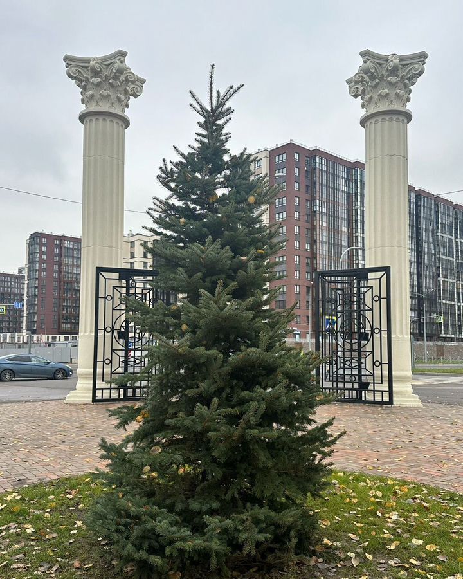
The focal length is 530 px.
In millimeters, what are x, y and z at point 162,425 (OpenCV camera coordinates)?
(-493, 970, 3754)

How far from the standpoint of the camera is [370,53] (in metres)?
14.6

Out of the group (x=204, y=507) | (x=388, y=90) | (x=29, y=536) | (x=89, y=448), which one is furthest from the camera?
(x=388, y=90)

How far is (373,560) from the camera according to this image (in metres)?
3.73

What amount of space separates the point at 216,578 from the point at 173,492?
0.59 metres

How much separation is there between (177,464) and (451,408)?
1147 centimetres

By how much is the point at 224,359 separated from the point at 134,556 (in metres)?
1.37

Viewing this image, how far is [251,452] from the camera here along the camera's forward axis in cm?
348

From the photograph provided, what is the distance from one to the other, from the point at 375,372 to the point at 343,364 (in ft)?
3.75

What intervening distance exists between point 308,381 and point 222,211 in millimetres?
1449

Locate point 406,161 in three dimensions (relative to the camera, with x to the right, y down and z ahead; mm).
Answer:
(4769, -3474, 14320)

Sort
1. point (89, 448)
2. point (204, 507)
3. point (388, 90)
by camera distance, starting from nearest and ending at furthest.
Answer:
point (204, 507) → point (89, 448) → point (388, 90)

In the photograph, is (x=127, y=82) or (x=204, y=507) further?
(x=127, y=82)

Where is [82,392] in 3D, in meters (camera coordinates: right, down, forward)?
(-3.90, 2.69, 13.79)

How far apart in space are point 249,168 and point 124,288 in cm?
1042

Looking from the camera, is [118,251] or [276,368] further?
[118,251]

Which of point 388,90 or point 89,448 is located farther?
point 388,90

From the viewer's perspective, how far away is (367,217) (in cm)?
1445

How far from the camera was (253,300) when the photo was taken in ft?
12.3

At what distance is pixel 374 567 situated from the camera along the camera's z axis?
361 cm

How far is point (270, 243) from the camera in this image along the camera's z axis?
434cm

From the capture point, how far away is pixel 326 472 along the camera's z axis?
371 centimetres

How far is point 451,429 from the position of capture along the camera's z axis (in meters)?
9.65
